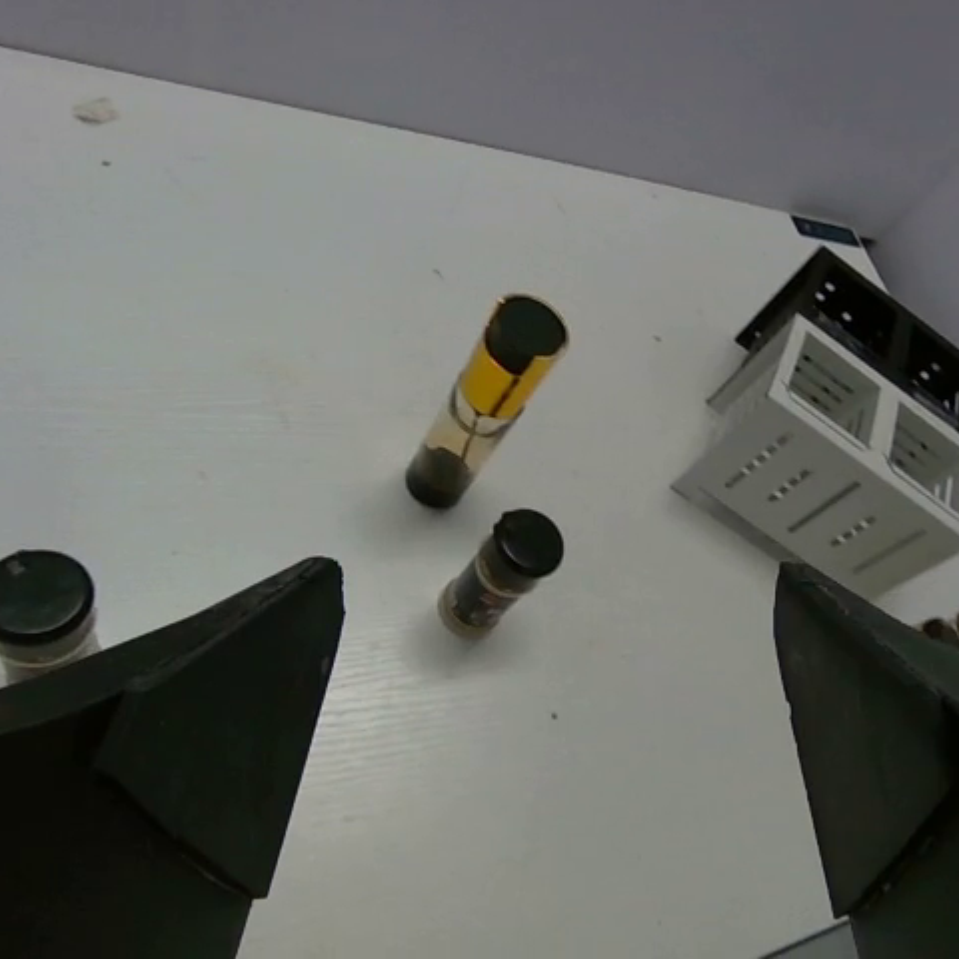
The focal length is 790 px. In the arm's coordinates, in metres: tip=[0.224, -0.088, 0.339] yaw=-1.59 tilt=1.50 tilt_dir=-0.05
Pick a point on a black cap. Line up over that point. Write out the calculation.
Black cap: pixel (34, 594)
Spot straight below the gripper: (281, 852)
Offset right in the picture: about -0.126 m
Offset up in the picture: about 0.068 m
Picture right, in the arm's axes = (cos(yaw), sin(yaw)) = (cos(-1.59), sin(-1.59)) = (-0.019, -1.000)
Picture up, in the arm's axes = (-sin(yaw), cos(yaw)) = (1.000, -0.019)
Move = offset right * picture right + offset up * picture up = -0.126 * (-0.019, -1.000) + 0.068 * (1.000, -0.019) = (0.070, 0.125) m
New position = tip + move = (0.224, -0.088) + (0.070, 0.125) = (0.294, 0.037) m
Length of the move = sqrt(0.070^2 + 0.125^2) = 0.143 m
Already lined up (within 0.02 m)? 0.143 >= 0.02, so no
